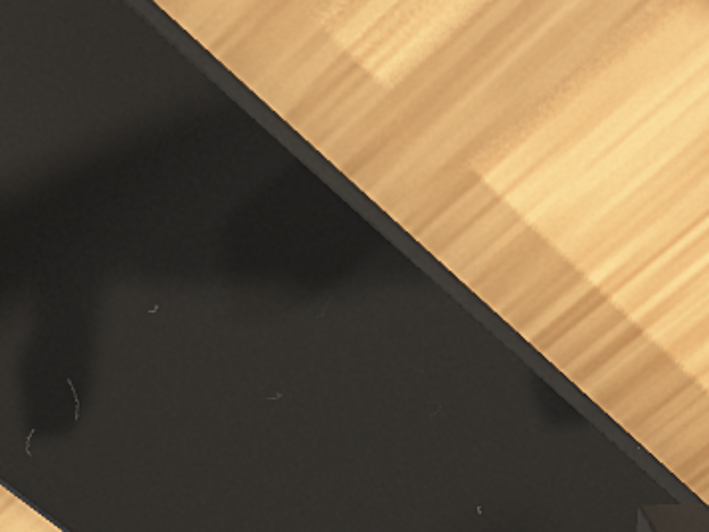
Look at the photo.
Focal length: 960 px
Looking at this photo, what's the depth of the phone seen at (230, 374)? Measure in cm. Leave out the unit.
Answer:
15
how far the surface at (309, 99) from the phone seen at (230, 374)
Measure in cm. Leave out the unit.
Answer:
4
Quick one: depth of the surface at (309, 99)? Measure in cm. Leave out the unit.
Answer:
15
